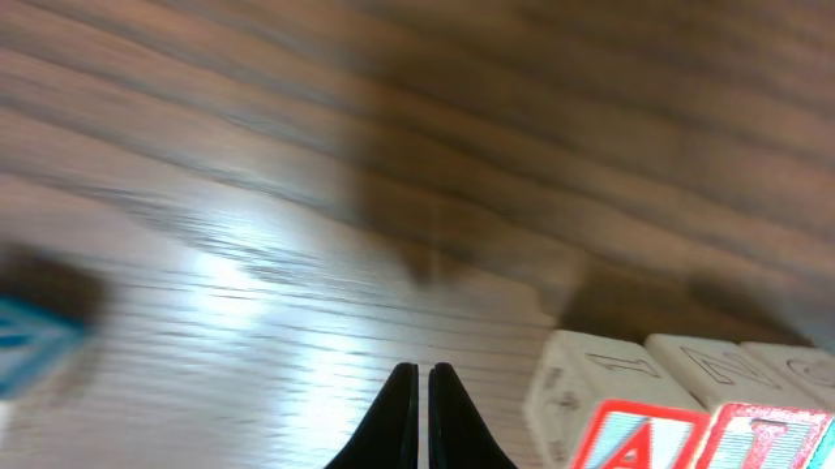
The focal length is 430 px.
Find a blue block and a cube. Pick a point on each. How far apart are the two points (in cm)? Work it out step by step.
Blue block: pixel (42, 336), depth ≈ 10.3 cm
Cube: pixel (613, 416), depth ≈ 9.8 cm
Difference across the image ≈ 13.9 cm
Depth difference = 10.3 − 9.8 = 0.5 cm
Straight-line distance = √(difference across the image² + depth difference²) = √(13.9² + 0.5²) = 13.9 cm
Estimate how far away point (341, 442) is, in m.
0.131
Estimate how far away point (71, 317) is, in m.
0.111
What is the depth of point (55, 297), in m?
0.109
